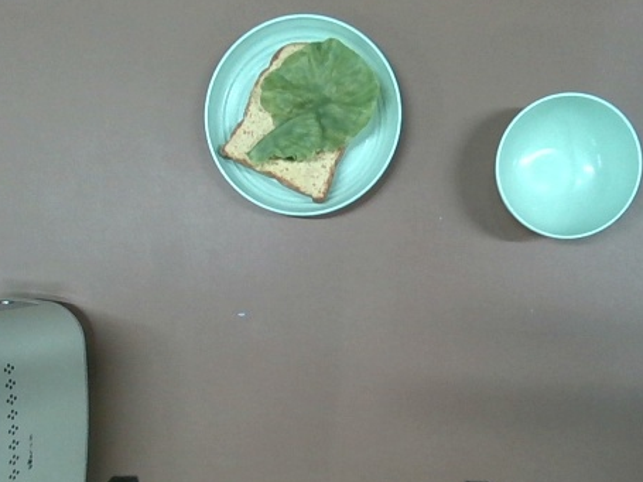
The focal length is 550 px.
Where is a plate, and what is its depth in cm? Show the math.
Position in the image: (362, 167)
Endpoints: (303, 14), (303, 215)
Size in the image = 215 − 14 = 201 px
Physical size ≈ 20.0 cm
Depth = focal length × physical size / size in the image = 550 × 20.0 / 201 = 54.7 cm
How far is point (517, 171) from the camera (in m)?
0.545
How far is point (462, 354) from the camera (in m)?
0.577
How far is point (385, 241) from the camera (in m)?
0.574
